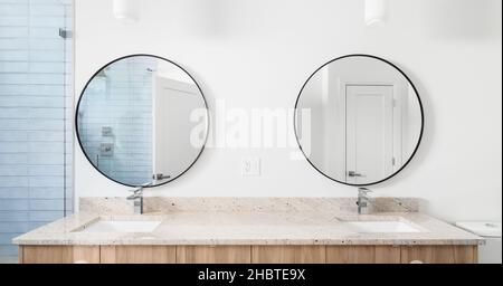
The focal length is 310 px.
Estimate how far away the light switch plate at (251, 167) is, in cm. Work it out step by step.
Edge pixels: (251, 156), (251, 176)
Actual span ≈ 7.8 cm
Span in the image = 176 − 156 = 20 px
Distance = focal length × actual span / span in the image = 310 × 7.8 / 20 = 120.9 cm
